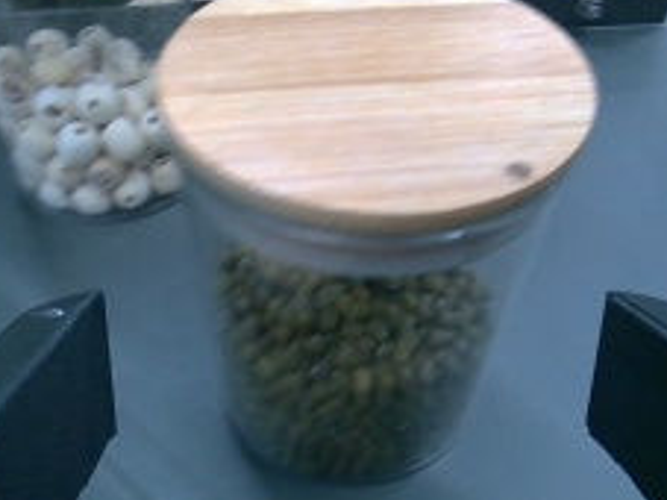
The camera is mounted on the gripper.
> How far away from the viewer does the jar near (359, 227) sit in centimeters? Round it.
As far as I can tell, the jar near (359, 227) is 8 centimeters from the camera.
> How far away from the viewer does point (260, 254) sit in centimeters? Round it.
As far as I can tell, point (260, 254) is 9 centimeters from the camera.
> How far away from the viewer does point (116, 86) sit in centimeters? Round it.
As far as I can tell, point (116, 86) is 16 centimeters from the camera.
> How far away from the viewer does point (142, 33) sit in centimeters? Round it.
As far as I can tell, point (142, 33) is 16 centimeters from the camera.
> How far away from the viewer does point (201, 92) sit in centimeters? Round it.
As far as I can tell, point (201, 92) is 9 centimeters from the camera.
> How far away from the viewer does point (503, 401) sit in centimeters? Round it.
As far as I can tell, point (503, 401) is 15 centimeters from the camera.
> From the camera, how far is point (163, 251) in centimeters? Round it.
The range from the camera to point (163, 251) is 18 centimeters.
